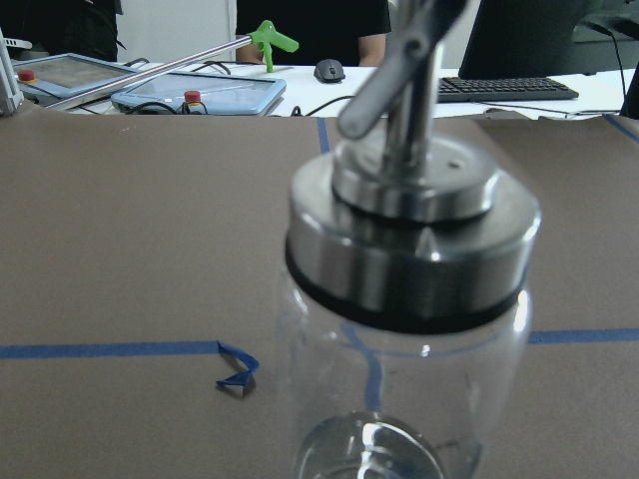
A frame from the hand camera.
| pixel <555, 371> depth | 26.9 cm |
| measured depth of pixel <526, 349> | 28.2 cm |
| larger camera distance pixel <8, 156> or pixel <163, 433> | pixel <8, 156> |
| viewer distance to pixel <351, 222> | 17.0 cm |
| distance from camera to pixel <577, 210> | 43.1 cm |
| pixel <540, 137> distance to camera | 58.0 cm |
